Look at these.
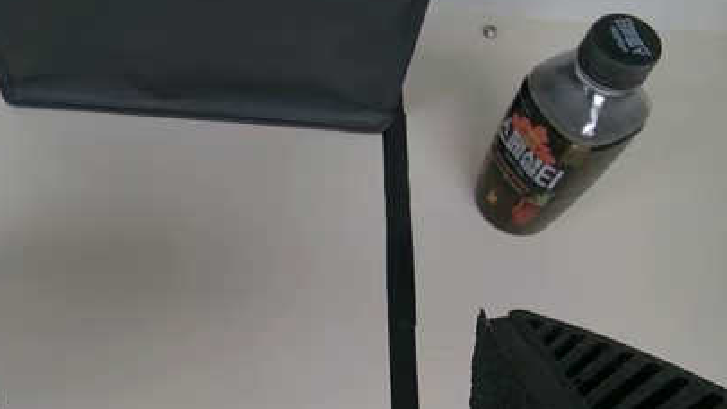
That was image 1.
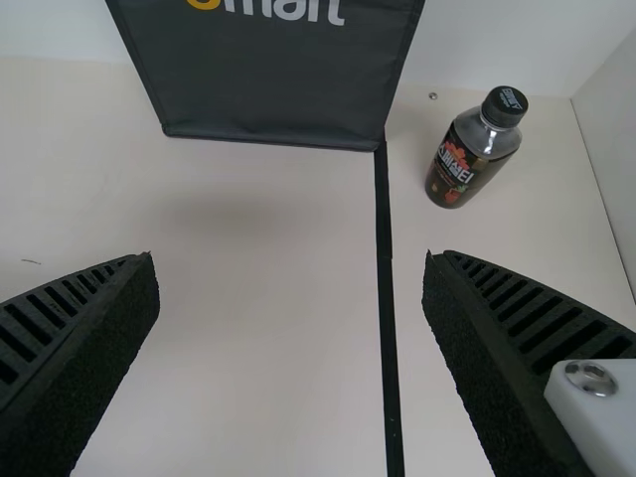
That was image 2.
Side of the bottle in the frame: right.
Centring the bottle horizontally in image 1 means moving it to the left.
